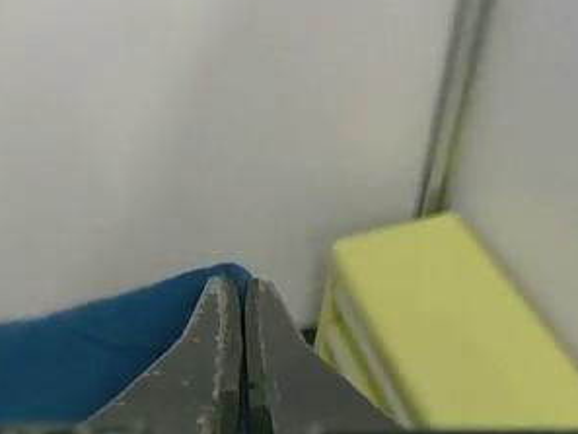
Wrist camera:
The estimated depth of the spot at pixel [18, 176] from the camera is 0.685 m.
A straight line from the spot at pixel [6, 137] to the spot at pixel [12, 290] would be 0.189 m long.
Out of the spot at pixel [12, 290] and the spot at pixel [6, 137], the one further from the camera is the spot at pixel [12, 290].
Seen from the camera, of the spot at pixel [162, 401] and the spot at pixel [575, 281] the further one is the spot at pixel [575, 281].
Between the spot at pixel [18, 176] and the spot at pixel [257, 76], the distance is 0.238 m.
